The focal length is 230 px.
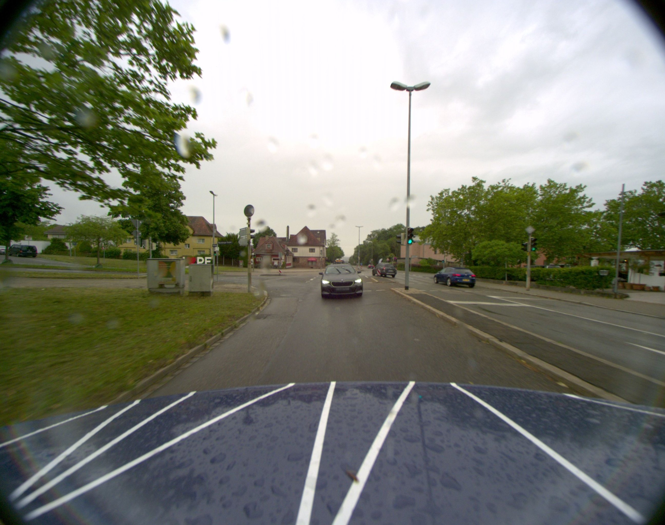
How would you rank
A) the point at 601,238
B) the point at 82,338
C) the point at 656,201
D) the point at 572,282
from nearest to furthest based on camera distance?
the point at 82,338
the point at 572,282
the point at 601,238
the point at 656,201

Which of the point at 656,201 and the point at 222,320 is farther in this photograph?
the point at 656,201

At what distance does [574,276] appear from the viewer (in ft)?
42.0

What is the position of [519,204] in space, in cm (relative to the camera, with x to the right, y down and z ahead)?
(1904, -617, 2395)

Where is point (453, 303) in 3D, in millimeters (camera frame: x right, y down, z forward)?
(4966, 1606, 9687)

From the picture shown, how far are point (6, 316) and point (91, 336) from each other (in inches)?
109

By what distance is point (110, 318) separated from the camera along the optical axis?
5.85 metres

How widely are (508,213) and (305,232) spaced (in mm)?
48565

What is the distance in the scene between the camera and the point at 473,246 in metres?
24.3

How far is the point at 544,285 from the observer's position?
50.1 ft

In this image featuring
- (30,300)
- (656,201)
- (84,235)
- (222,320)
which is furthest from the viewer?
(656,201)

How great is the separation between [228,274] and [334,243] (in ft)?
166

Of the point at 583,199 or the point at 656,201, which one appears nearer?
the point at 583,199

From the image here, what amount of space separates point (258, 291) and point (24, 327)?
9.76 meters

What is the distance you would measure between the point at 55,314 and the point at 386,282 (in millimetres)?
16286

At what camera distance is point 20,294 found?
796 cm

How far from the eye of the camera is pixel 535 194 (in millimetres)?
27736

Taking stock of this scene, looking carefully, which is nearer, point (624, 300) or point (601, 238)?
point (624, 300)

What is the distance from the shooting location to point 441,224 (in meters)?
26.3

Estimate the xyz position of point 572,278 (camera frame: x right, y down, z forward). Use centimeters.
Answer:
(1329, 77, 1300)

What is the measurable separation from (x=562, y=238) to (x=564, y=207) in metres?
3.43

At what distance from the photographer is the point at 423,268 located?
47955 mm

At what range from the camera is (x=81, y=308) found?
650 centimetres
